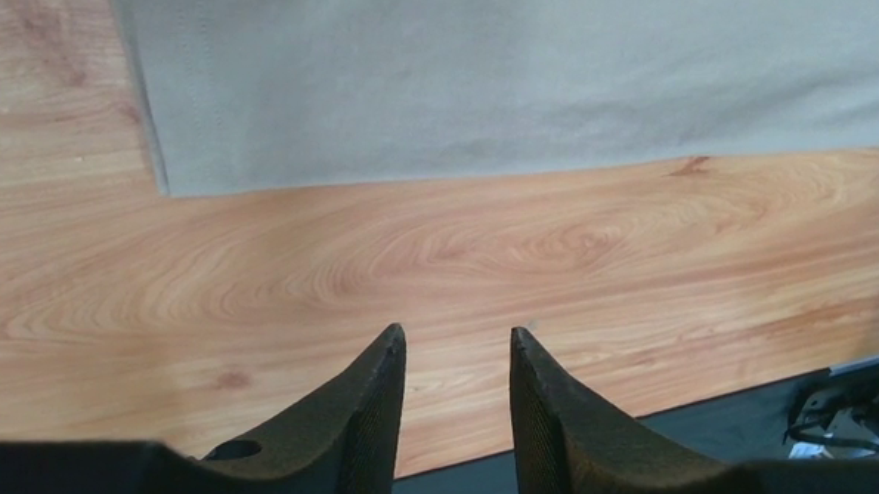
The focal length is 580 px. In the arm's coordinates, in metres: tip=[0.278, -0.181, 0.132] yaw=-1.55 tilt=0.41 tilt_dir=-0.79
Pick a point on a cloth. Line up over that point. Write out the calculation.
Cloth: pixel (313, 42)
Going straight down, the gripper lands at: (373, 160)
Gap right in the image ≈ -0.019 m
Gap up in the image ≈ 0.049 m
Image right, in the arm's axes = (cos(yaw), sin(yaw)) = (cos(-1.55), sin(-1.55)) = (0.021, -1.000)
Image up, in the arm's axes = (-sin(yaw), cos(yaw)) = (1.000, 0.021)
Move = gap right × image right + gap up × image up = -0.019 × (0.021, -1.000) + 0.049 × (1.000, 0.021) = (0.049, 0.020) m
New position = tip + move = (0.278, -0.181) + (0.049, 0.020) = (0.327, -0.161) m
Length of the move = √(0.049² + 0.020²) = 0.053 m
Lined up to begin with (within 0.02 m)? 0.053 ≥ 0.02, so no
